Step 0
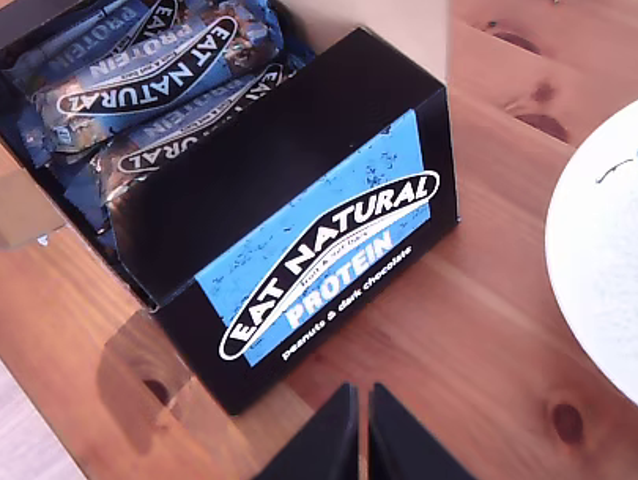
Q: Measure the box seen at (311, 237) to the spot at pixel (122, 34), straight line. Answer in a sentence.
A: They're about 16 centimetres apart.
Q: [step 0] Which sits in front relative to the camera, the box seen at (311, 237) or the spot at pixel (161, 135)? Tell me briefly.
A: The box seen at (311, 237), it seems.
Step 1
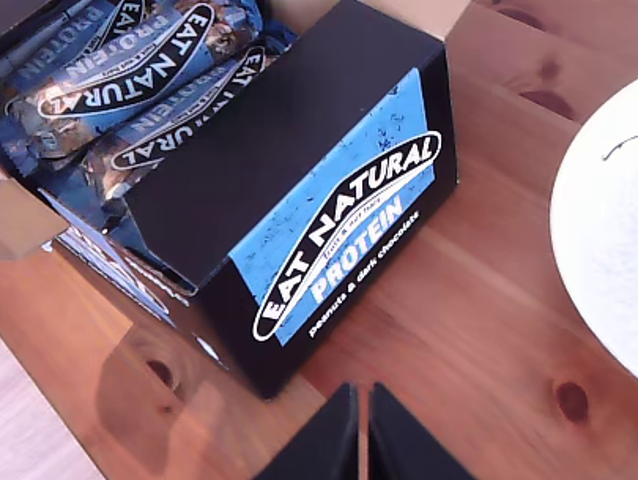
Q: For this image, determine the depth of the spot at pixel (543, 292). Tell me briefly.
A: Roughly 30 centimetres from the viewpoint.
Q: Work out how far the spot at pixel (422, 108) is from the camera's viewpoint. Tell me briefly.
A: Somewhere near 29 centimetres.
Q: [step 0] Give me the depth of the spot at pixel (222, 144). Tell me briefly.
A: 28 centimetres or so.
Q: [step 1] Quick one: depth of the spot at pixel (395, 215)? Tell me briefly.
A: Somewhere near 31 centimetres.
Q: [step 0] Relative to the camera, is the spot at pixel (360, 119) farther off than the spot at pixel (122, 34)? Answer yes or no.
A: No.
